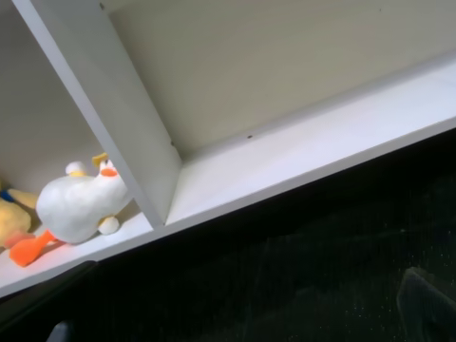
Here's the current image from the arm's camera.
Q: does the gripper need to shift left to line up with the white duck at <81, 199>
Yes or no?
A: Yes
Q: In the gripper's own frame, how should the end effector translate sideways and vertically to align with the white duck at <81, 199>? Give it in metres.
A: left: 0.191 / down: 0.111
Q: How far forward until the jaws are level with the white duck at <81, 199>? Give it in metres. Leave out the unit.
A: 0.209
